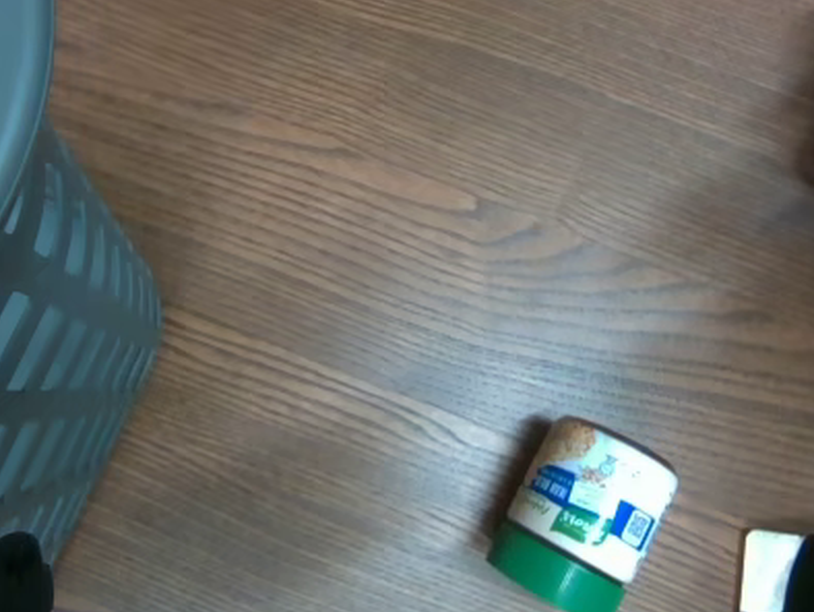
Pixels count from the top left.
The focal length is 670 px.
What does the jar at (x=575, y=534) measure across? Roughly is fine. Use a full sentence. Width-wise, the jar at (x=575, y=534) comes in at 6cm.
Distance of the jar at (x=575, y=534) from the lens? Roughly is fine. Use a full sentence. The camera sees the jar at (x=575, y=534) at a depth of 31cm.
